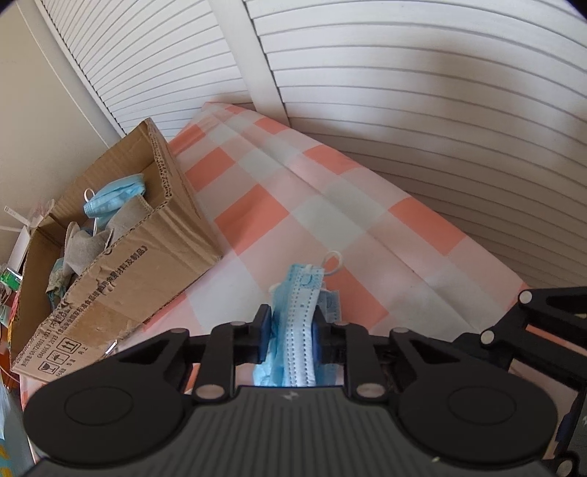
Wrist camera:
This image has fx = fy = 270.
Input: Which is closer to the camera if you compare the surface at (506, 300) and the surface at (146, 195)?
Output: the surface at (506, 300)
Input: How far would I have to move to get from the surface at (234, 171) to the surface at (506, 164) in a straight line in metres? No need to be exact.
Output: roughly 0.30 m
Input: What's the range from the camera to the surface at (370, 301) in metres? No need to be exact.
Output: roughly 0.17 m
